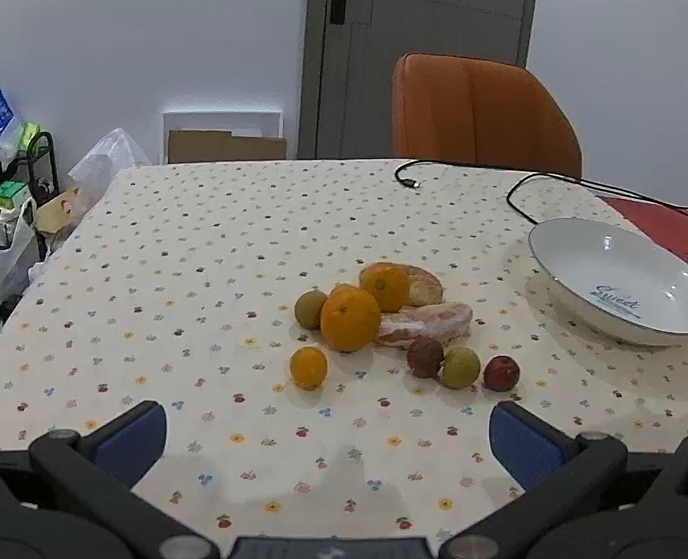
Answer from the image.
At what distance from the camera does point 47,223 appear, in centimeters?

Approx. 156.1 centimeters.

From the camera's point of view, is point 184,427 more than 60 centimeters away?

No.

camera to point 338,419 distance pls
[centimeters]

Approx. 28.7 centimeters.

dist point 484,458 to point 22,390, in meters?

Approx. 0.295 meters.

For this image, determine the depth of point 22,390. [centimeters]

Approx. 26.8 centimeters.

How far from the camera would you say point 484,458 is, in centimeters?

Approx. 26.5 centimeters.

